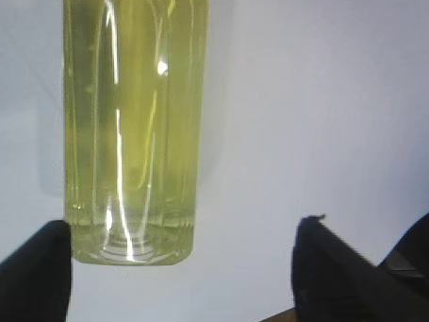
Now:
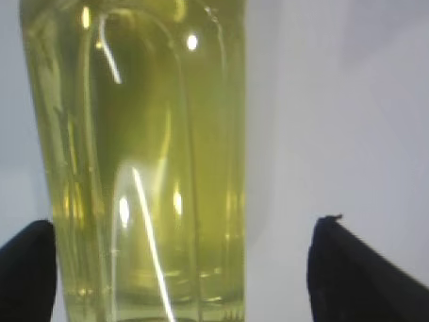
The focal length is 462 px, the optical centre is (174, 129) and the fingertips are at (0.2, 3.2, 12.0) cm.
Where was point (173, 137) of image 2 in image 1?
[155, 87]
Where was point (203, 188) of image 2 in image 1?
[172, 129]
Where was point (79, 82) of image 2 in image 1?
[95, 29]
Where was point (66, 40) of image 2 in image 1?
out of view
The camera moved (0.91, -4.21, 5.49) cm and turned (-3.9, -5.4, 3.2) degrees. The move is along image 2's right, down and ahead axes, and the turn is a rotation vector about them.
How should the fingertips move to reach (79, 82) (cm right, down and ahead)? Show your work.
In image 1: (95, 29)
Lens distortion: small
Corrected for the turn = (95, 29) rotated by (3.9, 5.4, -3.2) degrees = (132, 0)
Shift in y = 0 - 82 = -82 px
Pixels from centre = 0 - 129 = -129 px
Depth = (focal length * move down - pixels from centre * move ahead) / shift = (462 * (-4.21) - (-129) * 5.49) / (-82) = (-1945.02 - (-708.21)) / (-82) = -1236.81 / (-82) = 15.1 cm
Right of the camera = (x - centre x) * depth / focal length = (79 - 174) * 15.1 / 462 = -3.1 cm
Down from the camera = (y - centre y) * depth / focal length = (82 - 129) * 15.1 / 462 = -1.5 cm
From the fingertips = (right, down, depth) - fingertips = (-3.1, -1.5, 15.1) - (0.2, 3.2, 12.0) = (-3.3, -4.7, 3.1) cm
Between the fingers? no
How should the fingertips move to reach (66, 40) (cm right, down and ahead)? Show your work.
In image 1: out of view, so can't triangulate
Estimated depth ≈ 15.7 cm
Right of the camera = (x - centre x) * depth / focal length = (66 - 174) * 15.7 / 462 = -3.7 cm
Down from the camera = (y - centre y) * depth / focal length = (40 - 129) * 15.7 / 462 = -3.0 cm
From the fingertips = (right, down, depth) - fingertips = (-3.7, -3.0, 15.7) - (0.2, 3.2, 12.0) = (-3.9, -6.2, 3.7) cm
Between the fingers? no
